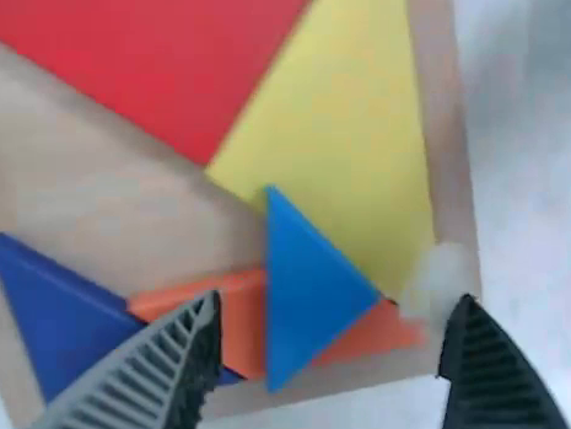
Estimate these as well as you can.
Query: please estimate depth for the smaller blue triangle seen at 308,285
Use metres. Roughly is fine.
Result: 0.13 metres.
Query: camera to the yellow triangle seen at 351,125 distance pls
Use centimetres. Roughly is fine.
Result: 13 centimetres.
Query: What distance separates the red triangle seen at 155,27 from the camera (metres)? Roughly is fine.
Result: 0.12 metres.
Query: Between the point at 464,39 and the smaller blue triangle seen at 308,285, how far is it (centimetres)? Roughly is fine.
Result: 7 centimetres.
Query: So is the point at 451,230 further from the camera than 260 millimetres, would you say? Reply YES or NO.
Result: NO.
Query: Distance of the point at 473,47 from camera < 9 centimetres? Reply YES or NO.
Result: NO.
